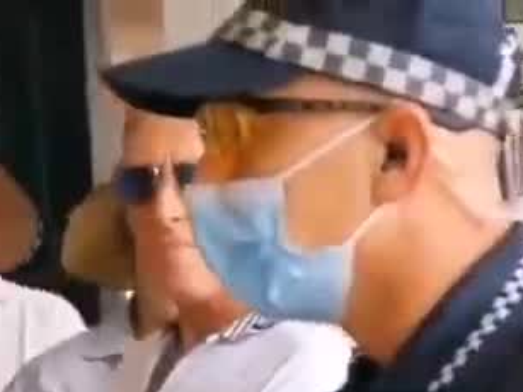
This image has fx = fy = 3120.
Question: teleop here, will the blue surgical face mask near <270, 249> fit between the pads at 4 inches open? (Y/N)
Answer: N

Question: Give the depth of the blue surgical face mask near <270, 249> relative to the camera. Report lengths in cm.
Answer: 228.6

